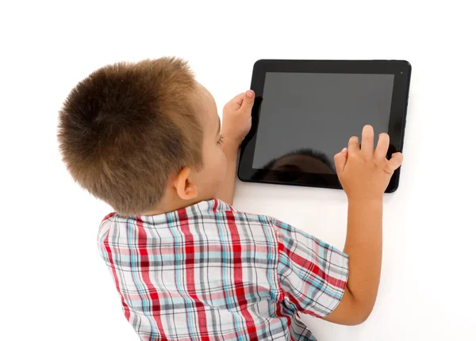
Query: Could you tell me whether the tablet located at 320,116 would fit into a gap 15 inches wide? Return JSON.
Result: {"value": true}
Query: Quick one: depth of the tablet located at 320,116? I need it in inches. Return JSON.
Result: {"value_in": 44.5}
